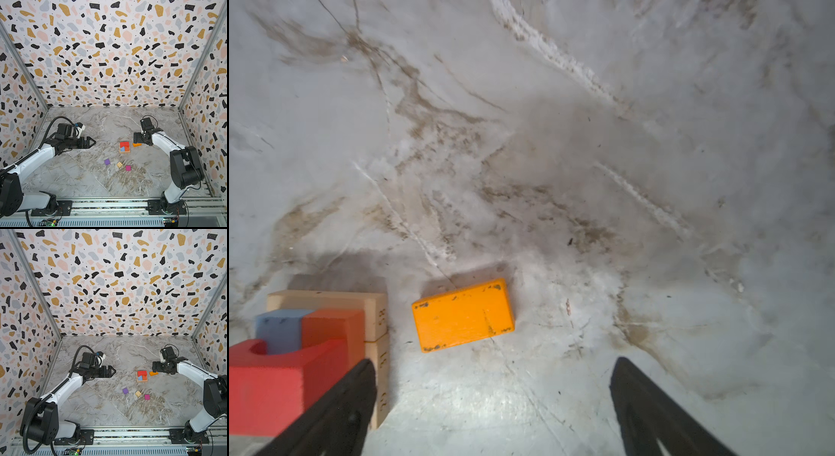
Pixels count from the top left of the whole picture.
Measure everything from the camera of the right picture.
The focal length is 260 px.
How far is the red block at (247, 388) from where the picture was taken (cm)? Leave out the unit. 11.1
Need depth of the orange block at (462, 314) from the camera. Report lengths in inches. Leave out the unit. 5.9
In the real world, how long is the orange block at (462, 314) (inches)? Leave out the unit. 2.3
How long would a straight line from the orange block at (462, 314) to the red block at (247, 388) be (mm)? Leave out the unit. 99
